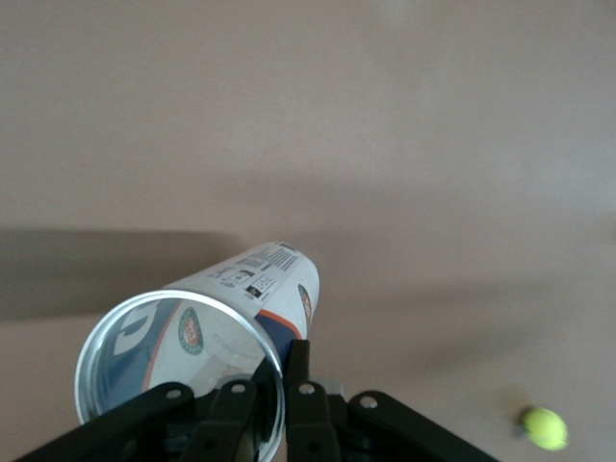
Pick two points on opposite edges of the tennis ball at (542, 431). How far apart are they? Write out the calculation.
Real span ≈ 6.3 cm
Edges: (532, 441), (558, 416)
Apparent span = sqrt((558 - 532)^2 + (441 - 416)^2) = 36 px
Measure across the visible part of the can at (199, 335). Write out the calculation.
Real span ≈ 7.2 cm
Edges: (104, 316), (287, 354)
Apparent span = sqrt((287 - 104)^2 + (354 - 316)^2) = 187 px
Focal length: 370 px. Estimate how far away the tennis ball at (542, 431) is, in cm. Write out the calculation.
Distance from the camera = focal length * real span / apparent span = 370 * 6.3 / 36 = 64.8 cm
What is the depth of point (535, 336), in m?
0.654
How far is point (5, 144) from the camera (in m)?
0.286
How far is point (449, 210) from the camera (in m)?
0.505
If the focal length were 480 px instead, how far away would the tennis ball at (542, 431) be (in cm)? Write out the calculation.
Distance from the camera = focal length * real span / apparent span = 480 * 6.3 / 36 = 84.0 cm
